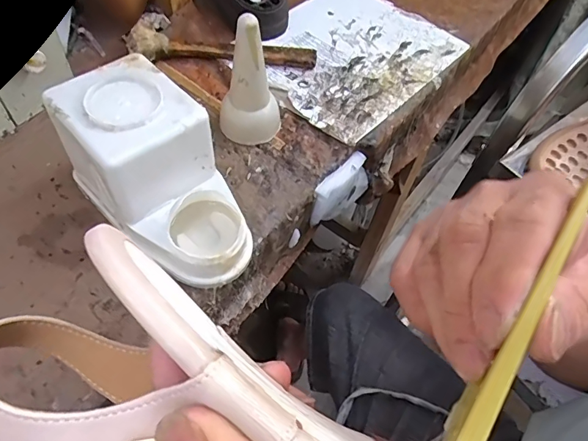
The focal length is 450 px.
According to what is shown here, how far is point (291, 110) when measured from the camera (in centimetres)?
54.6

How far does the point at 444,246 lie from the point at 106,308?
0.328 meters

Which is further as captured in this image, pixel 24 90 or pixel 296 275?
pixel 296 275

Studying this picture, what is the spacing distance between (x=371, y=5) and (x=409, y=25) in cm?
7.1

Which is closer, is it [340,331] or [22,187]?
[22,187]

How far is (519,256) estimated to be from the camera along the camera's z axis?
138 millimetres

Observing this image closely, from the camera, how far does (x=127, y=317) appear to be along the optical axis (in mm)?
387

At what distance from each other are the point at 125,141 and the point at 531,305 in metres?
0.315

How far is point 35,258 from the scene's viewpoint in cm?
41.5

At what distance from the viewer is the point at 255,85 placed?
1.520 ft

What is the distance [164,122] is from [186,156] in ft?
0.127

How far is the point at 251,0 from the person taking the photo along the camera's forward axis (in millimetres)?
608

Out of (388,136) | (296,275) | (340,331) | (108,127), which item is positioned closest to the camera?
(108,127)

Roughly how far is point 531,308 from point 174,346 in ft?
0.338

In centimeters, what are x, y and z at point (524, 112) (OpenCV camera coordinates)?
(24.8, -11.7, 48.0)

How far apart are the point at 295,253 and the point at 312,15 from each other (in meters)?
0.362

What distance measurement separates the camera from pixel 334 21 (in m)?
0.667

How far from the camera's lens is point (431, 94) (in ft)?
1.987

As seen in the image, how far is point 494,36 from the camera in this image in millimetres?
754

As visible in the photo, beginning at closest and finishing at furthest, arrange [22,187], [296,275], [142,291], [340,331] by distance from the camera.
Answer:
[142,291] → [22,187] → [340,331] → [296,275]

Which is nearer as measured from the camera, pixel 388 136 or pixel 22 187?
pixel 22 187

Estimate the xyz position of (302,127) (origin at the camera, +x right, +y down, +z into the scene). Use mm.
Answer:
(11, -112, 536)

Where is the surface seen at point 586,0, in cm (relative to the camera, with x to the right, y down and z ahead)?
(78.4, -58.9, 119.5)
